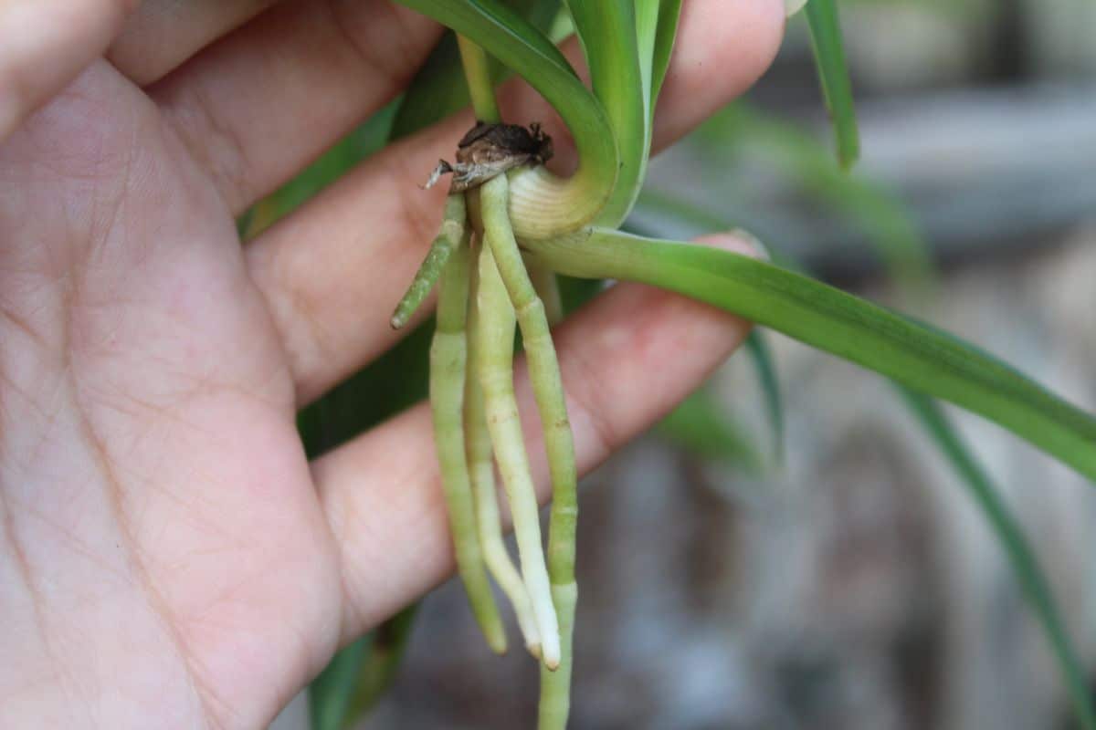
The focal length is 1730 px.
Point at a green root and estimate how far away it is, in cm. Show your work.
Position in the image: (456, 443)
Edges: (459, 242), (492, 649)
Apparent size = √((492 − 459)² + (649 − 242)²) = 408 px
Real size ≈ 4.8 cm
Distance = focal length × real size / apparent size = 1730 × 4.8 / 408 = 20.4 cm
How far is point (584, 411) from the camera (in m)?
0.22
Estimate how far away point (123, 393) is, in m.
0.21
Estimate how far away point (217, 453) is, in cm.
21.2
